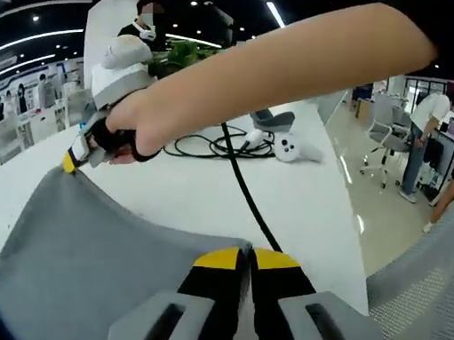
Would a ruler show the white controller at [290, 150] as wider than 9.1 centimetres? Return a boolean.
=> False
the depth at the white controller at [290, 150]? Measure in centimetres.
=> 45.4 centimetres.
